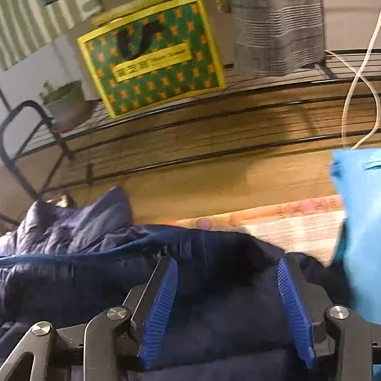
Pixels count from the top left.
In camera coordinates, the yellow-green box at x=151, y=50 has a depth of 0.578m.
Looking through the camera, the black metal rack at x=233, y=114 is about 0.981m away.
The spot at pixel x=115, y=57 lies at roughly 0.591m from the camera.
